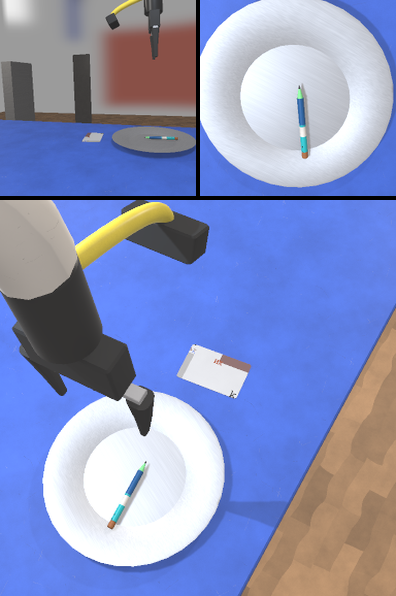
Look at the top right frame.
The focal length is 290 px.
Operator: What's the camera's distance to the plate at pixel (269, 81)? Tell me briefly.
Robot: The estimated depth of the plate at pixel (269, 81) from the camera is 33.4cm.
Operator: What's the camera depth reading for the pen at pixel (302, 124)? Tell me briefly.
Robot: Measured from the camera, the pen at pixel (302, 124) is 33.5cm away.
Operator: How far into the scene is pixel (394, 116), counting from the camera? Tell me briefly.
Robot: The camera is separated from pixel (394, 116) by 34.1cm.
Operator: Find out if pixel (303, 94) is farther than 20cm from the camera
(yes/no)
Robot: Yes.
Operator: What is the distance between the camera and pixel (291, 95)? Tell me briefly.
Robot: Along the camera's viewing axis, pixel (291, 95) is 33.7cm out.
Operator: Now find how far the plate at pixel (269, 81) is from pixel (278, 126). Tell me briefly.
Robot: The actual distance between pixel (278, 126) and the plate at pixel (269, 81) is close to 5.6cm.
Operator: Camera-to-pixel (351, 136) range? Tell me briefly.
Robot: Measured from the camera, pixel (351, 136) is 34.1cm away.
